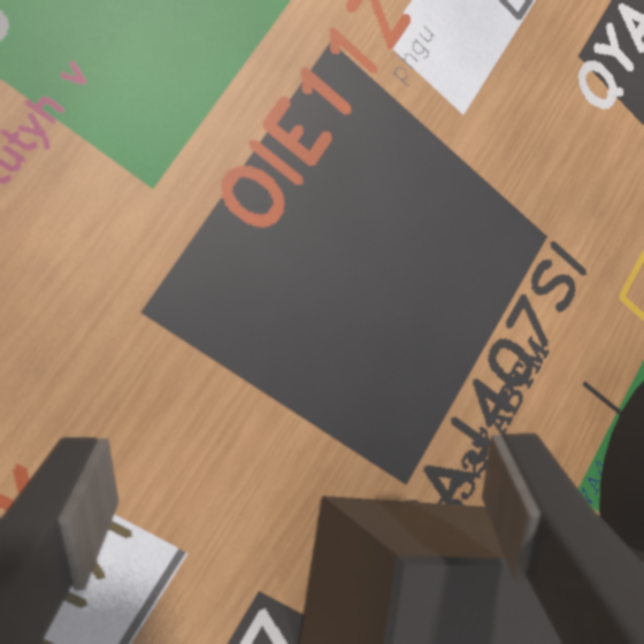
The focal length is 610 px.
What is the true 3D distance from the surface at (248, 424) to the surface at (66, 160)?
~7.4 cm

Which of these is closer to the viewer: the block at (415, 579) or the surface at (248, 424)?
the block at (415, 579)

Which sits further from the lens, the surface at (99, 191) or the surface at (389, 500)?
The surface at (389, 500) sits farther back.

